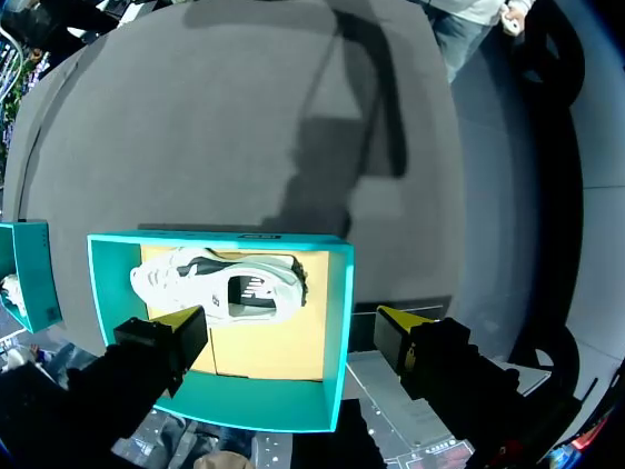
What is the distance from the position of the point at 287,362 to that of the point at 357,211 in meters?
0.304

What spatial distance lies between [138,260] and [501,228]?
1238 mm

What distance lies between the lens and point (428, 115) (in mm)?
382

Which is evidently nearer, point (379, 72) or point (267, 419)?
point (267, 419)

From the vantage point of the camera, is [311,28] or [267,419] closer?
[267,419]

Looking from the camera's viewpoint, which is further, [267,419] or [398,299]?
[398,299]

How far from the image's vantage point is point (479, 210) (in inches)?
30.82

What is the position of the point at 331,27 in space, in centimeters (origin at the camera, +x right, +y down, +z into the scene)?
(4.8, -43.4, 35.1)

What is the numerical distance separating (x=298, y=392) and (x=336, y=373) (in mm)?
146

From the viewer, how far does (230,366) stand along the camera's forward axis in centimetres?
38.7

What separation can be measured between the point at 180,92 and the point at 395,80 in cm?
42.5

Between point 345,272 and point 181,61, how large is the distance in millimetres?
515

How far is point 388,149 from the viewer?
0.382 metres

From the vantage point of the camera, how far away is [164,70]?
0.336 metres

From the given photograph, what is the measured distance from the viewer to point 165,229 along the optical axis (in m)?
0.367

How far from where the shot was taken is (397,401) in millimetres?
207

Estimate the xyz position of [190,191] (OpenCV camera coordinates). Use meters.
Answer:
(-0.211, -0.073, 0.365)

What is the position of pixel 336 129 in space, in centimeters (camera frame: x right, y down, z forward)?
(4.2, -17.9, 37.3)

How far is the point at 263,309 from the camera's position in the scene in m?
0.321

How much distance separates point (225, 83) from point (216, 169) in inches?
6.73

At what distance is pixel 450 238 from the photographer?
0.404m
